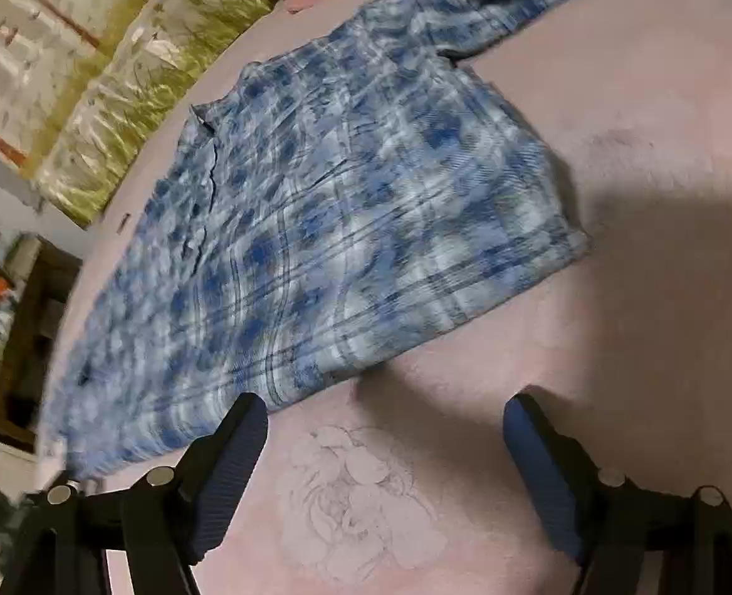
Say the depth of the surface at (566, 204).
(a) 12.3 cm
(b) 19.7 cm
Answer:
a
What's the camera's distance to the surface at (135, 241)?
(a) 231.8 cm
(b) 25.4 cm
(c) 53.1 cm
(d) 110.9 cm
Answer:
c
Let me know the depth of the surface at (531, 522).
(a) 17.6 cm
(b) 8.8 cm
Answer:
b
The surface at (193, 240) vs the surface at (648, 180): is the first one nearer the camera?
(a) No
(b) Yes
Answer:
a
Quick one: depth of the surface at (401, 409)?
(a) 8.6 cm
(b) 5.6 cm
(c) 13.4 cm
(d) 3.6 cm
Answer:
c
